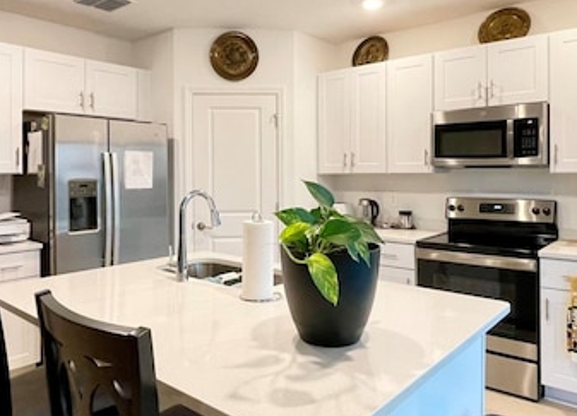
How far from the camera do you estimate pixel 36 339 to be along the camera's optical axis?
3288mm

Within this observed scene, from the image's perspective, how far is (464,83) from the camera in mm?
3380

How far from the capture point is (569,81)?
117 inches

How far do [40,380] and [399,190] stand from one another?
3093mm

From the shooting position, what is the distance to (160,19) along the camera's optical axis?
3.75 m

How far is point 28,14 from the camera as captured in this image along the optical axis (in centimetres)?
364

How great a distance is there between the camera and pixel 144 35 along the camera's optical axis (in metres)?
4.18

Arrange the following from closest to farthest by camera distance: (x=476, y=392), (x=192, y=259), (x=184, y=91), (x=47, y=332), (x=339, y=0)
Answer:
(x=47, y=332) < (x=476, y=392) < (x=192, y=259) < (x=339, y=0) < (x=184, y=91)

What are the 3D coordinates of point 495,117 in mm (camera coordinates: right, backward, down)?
(1370, -3217, -602)

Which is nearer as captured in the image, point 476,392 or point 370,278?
point 370,278

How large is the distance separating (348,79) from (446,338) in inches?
119

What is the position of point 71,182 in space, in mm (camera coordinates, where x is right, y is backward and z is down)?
(-1493, -3356, -178)

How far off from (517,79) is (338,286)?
259 cm

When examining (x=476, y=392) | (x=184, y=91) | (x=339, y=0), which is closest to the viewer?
(x=476, y=392)

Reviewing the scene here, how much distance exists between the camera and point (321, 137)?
13.8 ft

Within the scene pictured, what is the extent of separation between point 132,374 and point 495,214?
3137 mm

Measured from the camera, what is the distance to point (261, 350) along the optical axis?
1.29 metres

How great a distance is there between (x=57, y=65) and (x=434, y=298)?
315 centimetres

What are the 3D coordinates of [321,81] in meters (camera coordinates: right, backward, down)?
(0.28, -4.18, -1.09)

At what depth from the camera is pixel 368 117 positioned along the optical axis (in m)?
3.90

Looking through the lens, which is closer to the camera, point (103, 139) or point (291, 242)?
point (291, 242)

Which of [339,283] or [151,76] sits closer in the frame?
[339,283]

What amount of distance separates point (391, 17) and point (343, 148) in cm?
107
